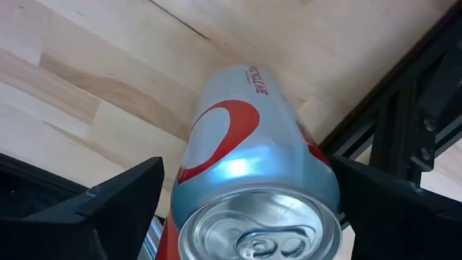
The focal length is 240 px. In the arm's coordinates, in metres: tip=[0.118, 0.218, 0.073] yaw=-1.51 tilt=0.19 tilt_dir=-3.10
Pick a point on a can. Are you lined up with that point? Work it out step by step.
Can: pixel (255, 196)
Where the gripper would land: (252, 169)
Gap right in the picture ≈ -0.002 m
Gap up in the picture ≈ 0.019 m (measured parallel to the ground, though from here the point appears below the landing spot)
Picture right, in the arm's axes = (cos(yaw), sin(yaw)) = (cos(-1.51), sin(-1.51)) = (0.061, -0.998)
Picture up, in the arm's axes = (-sin(yaw), cos(yaw)) = (0.998, 0.061)
Move = gap right × picture right + gap up × picture up = -0.002 × (0.061, -0.998) + 0.019 × (0.998, 0.061) = (0.019, 0.003) m
New position = tip + move = (0.118, 0.218) + (0.019, 0.003) = (0.137, 0.221) m
Length of the move = √(0.019² + 0.003²) = 0.019 m
Lined up (within 0.02 m)? 0.019 < 0.02, so yes
